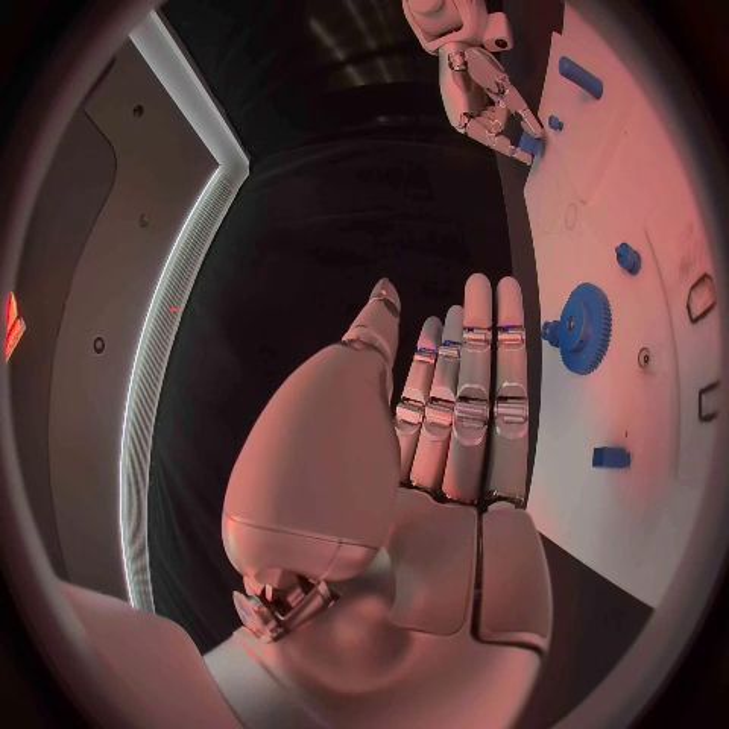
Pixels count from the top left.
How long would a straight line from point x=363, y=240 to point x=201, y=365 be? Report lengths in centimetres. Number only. 86.8
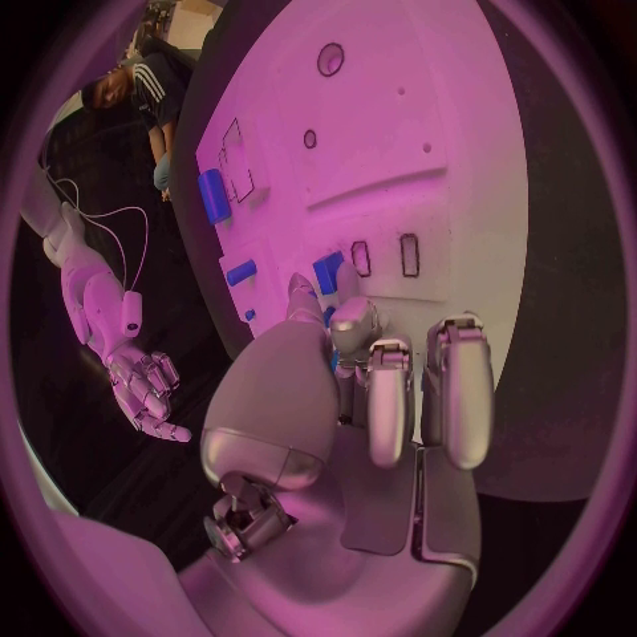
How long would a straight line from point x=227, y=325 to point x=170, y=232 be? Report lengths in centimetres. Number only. 70.0
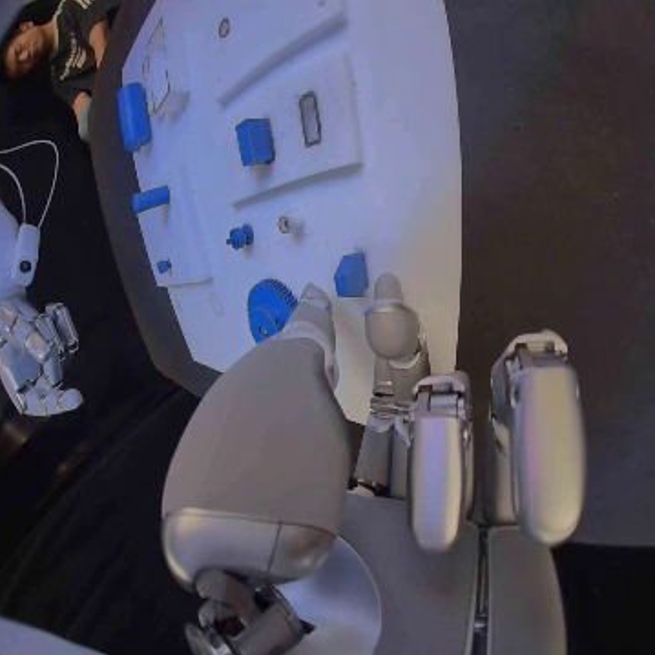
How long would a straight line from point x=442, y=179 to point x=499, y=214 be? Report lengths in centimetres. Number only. 3.3
